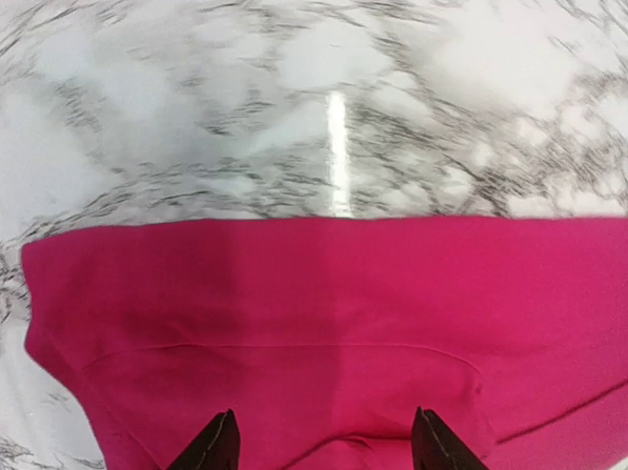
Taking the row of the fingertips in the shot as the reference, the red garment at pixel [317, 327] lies above it.
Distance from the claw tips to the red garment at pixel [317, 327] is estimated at 0.08 metres.
